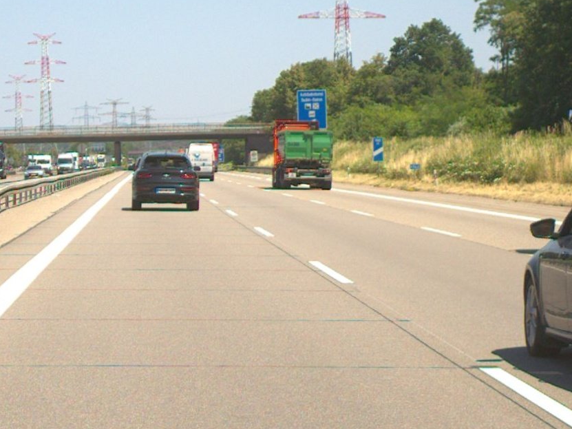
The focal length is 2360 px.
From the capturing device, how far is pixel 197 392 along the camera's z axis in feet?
50.1

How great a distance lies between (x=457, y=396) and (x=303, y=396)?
3.26 feet

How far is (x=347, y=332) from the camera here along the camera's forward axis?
2060 cm

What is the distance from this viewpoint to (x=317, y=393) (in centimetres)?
1535

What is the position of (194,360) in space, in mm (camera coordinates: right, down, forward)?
(-683, 1085, 17630)

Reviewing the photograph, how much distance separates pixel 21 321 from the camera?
21.6m

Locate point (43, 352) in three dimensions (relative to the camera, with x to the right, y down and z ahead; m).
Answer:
(-1.86, 1.05, 18.13)

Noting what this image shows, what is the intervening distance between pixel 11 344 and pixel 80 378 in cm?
297

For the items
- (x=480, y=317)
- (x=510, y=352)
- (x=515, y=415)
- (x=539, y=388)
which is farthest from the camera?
(x=480, y=317)

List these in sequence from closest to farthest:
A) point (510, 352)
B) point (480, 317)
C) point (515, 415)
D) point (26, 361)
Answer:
point (515, 415), point (26, 361), point (510, 352), point (480, 317)

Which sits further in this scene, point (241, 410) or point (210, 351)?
point (210, 351)

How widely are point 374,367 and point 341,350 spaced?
1629mm

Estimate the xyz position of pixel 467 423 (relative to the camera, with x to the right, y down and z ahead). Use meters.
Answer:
(1.04, 1.20, 13.67)

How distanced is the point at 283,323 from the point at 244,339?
1964 millimetres

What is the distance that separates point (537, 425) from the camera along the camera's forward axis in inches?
539

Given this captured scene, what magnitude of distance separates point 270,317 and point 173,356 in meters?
4.34

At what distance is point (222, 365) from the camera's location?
17.2m

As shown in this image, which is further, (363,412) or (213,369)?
(213,369)

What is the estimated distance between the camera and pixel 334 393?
15395 mm

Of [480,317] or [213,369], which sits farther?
[480,317]

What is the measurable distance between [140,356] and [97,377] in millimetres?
1929

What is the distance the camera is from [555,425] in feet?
44.9

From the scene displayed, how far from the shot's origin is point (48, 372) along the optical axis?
16.5 m
